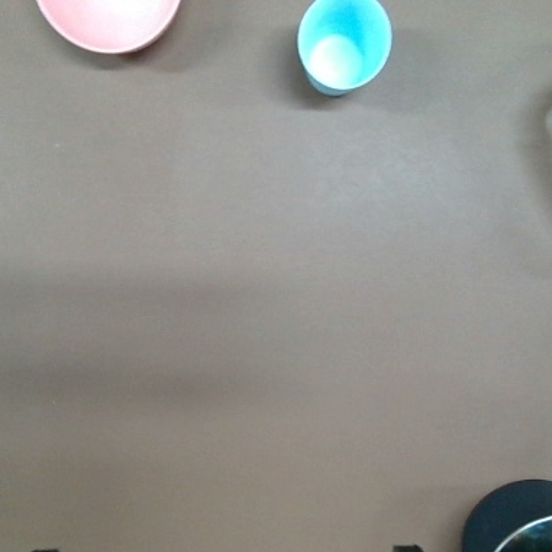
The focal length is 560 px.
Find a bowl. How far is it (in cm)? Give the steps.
Location: (94, 25)
Opposite edges: (52, 26), (167, 26)
Size in pixels = 167 - 52 = 115 px
Real size ≈ 10.7 cm
Depth = focal length * real size / size in pixels = 560 * 10.7 / 115 = 52.1 cm
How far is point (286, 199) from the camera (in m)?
0.57
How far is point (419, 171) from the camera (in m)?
0.56
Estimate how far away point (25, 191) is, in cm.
58.2
